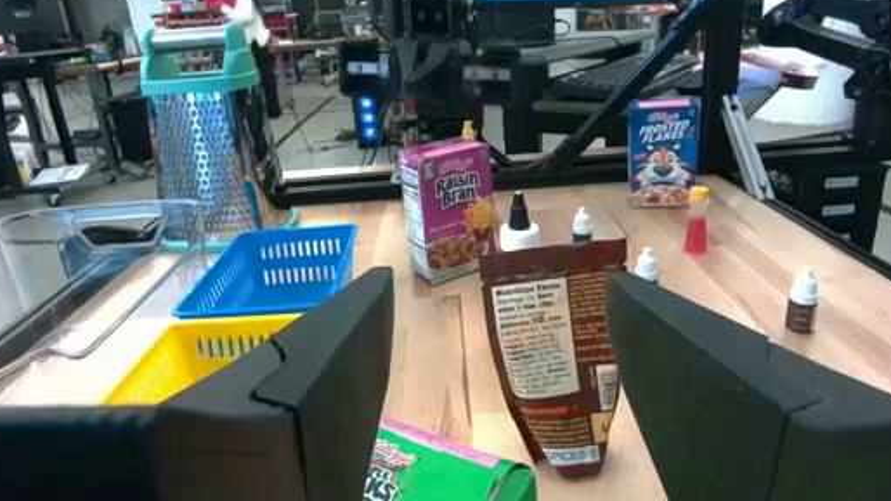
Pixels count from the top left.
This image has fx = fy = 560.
Operator: The blue carton at (663, 120) less wide than 6 centimetres? (yes/no)
Robot: No.
Operator: Width across the purple Raisin Bran carton at (442, 169), please.
Robot: The width of the purple Raisin Bran carton at (442, 169) is 8.9 centimetres.
Operator: How long is the purple Raisin Bran carton at (442, 169)?
Robot: The maximum extent of the purple Raisin Bran carton at (442, 169) is roughly 13.7 centimetres.
